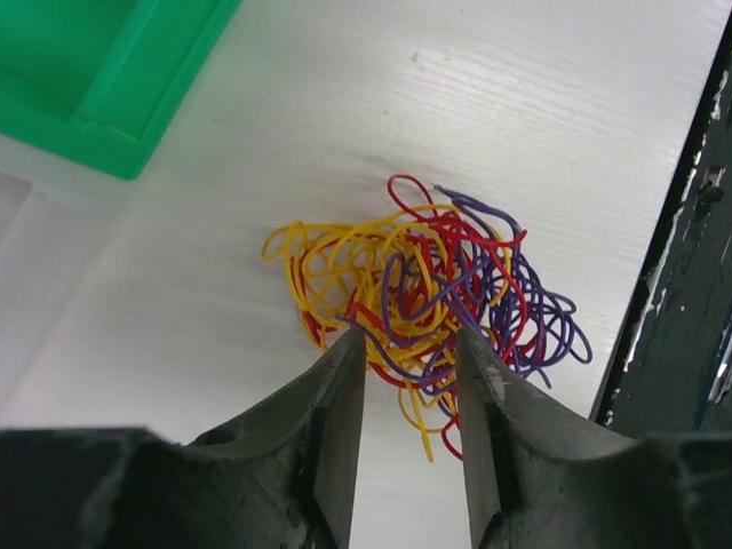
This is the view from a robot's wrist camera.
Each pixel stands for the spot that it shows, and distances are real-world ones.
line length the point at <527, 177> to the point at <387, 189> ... 72 mm
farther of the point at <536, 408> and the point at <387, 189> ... The point at <387, 189>
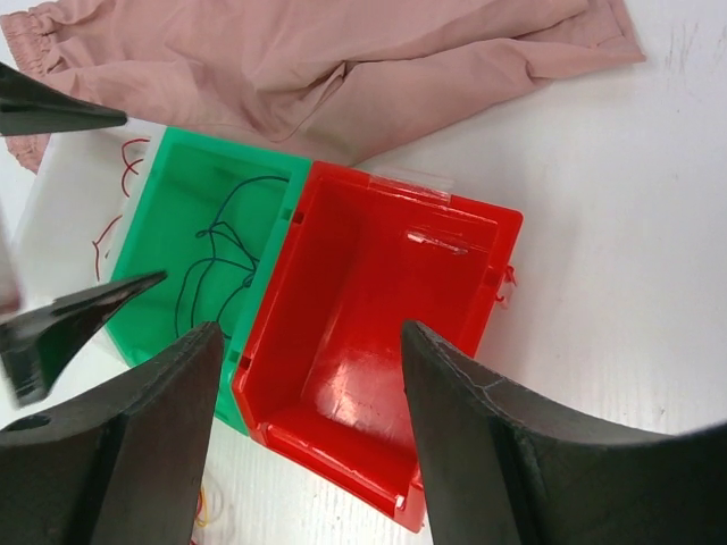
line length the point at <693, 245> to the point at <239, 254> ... 294 mm
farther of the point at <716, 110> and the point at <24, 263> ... The point at <24, 263>
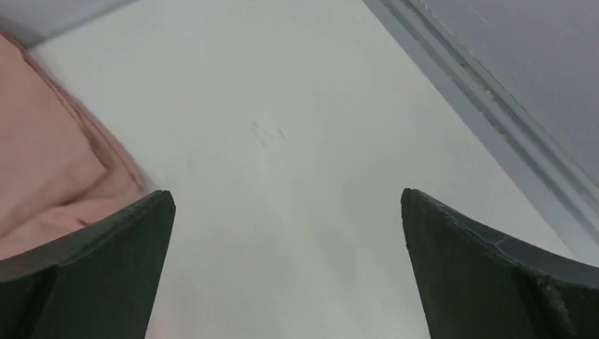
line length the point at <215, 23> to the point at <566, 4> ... 331 mm
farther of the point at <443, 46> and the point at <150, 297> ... The point at <443, 46>
